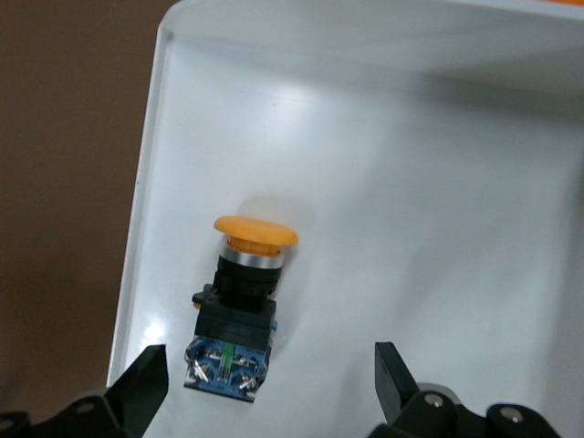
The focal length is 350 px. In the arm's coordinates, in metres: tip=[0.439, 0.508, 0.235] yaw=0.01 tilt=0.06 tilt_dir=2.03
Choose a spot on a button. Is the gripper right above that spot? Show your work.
Button: pixel (239, 301)
Going straight down, the gripper lands at: (271, 343)
Gap right in the image ≈ -0.016 m
Gap up in the image ≈ 0.019 m
Image right, in the arm's axes = (cos(yaw), sin(yaw)) = (cos(0.01), sin(0.01)) = (1.000, 0.010)
Image up, in the arm's axes = (-sin(yaw), cos(yaw)) = (-0.010, 1.000)
Move = gap right · image right + gap up · image up = -0.016 · (1.000, 0.010) + 0.019 · (-0.010, 1.000) = (-0.016, 0.019) m
Target = tip + move = (0.439, 0.508) + (-0.016, 0.019) = (0.423, 0.527) m
Distance to move = √((-0.016)² + 0.019²) = 0.025 m
Lined up (within 0.02 m)? 0.025 ≥ 0.02, so no
